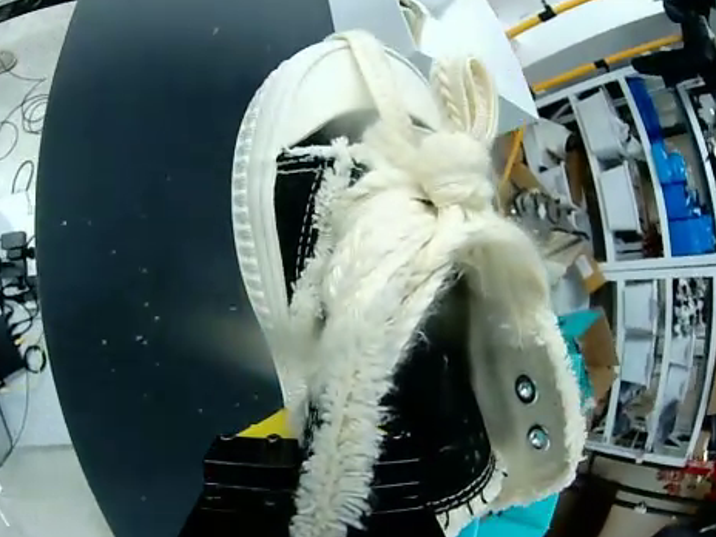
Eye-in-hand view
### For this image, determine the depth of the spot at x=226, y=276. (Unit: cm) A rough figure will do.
30

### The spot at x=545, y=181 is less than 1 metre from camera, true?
no

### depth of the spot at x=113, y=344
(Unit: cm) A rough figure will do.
24

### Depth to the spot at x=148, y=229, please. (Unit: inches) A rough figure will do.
10

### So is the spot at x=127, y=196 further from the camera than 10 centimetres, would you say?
yes

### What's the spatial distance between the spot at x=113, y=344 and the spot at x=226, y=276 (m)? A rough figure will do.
0.13

